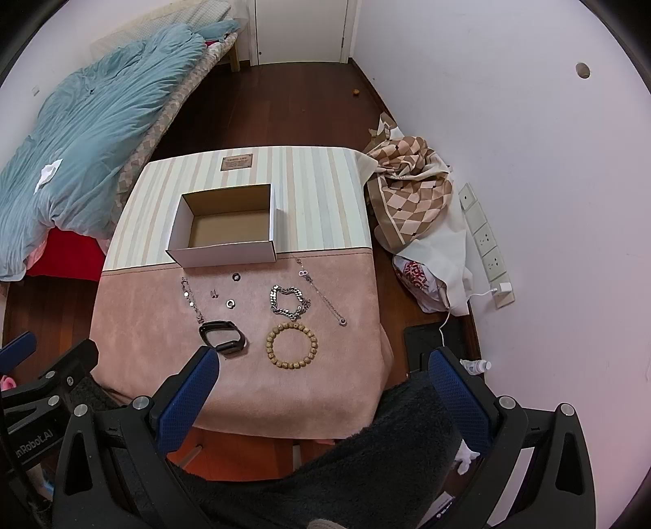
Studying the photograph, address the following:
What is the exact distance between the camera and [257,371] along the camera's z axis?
0.35 metres

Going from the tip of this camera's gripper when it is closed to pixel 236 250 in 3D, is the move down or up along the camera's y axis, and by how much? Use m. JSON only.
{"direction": "up", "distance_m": 0.077}

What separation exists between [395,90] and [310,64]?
1.21 metres

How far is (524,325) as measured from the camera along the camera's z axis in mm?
538

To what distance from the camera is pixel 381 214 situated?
832 millimetres

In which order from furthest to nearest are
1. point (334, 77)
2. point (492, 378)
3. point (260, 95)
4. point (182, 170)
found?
point (334, 77)
point (260, 95)
point (492, 378)
point (182, 170)

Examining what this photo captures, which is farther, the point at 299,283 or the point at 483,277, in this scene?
the point at 483,277

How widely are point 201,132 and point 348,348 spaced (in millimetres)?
1527

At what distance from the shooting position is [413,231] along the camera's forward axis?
787 millimetres

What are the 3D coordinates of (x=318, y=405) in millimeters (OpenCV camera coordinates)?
(-8, 192, 341)

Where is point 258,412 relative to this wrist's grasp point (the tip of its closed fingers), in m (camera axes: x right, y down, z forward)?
(-0.098, 0.167, 0.201)

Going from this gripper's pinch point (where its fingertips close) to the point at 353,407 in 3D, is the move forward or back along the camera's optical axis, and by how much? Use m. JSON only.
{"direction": "forward", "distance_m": 0.214}

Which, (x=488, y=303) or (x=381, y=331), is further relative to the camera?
(x=488, y=303)

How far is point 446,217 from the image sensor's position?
80.6 centimetres

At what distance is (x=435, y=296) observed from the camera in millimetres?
765

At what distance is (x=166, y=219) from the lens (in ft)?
1.47

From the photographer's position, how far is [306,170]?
1.699 ft

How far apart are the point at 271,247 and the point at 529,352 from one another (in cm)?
72.3

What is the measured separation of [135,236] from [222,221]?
215 mm

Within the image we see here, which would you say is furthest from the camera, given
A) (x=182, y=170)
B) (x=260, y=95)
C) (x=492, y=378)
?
(x=260, y=95)

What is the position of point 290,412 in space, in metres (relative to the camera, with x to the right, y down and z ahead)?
(-0.049, 0.202, 0.335)

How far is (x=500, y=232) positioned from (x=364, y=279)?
52.7cm

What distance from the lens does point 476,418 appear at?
0.06m

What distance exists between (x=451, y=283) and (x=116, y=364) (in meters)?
0.86

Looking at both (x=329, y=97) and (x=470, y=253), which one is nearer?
(x=470, y=253)

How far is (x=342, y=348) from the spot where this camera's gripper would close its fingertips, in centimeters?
26.2

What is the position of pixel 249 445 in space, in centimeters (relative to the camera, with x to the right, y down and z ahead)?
(-23.8, 54.3, 65.0)
